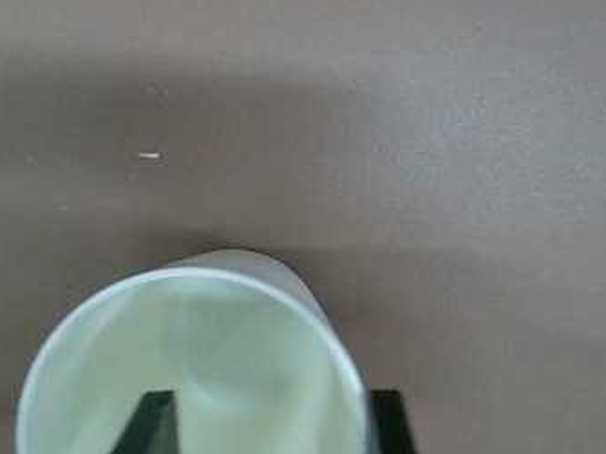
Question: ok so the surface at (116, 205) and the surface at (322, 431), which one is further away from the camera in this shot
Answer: surface at (116, 205)

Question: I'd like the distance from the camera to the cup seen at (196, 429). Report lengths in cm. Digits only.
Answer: 22

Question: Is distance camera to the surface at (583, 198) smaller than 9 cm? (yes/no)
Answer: no

